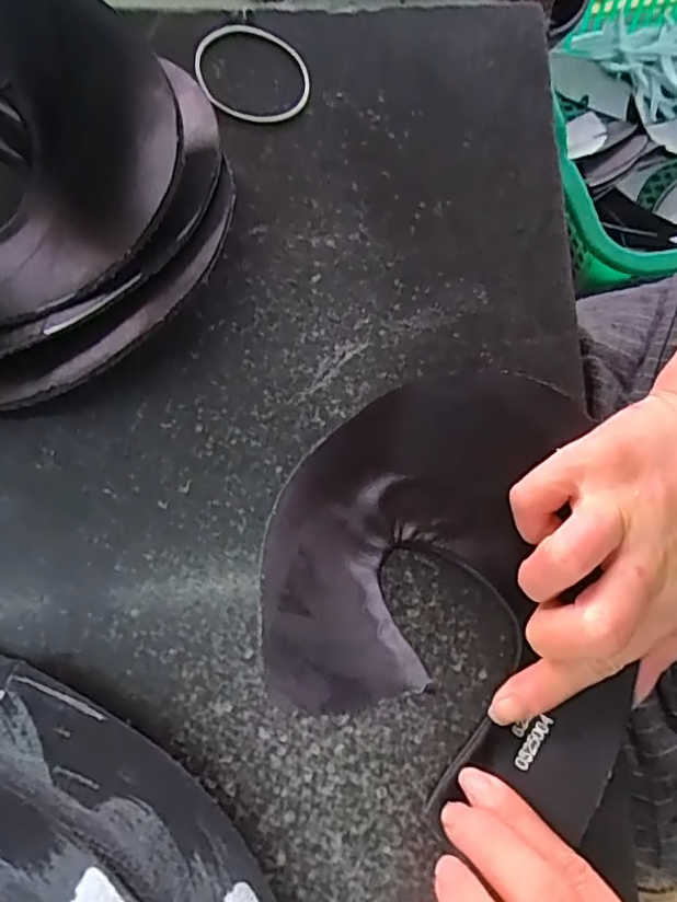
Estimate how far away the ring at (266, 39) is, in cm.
30.1
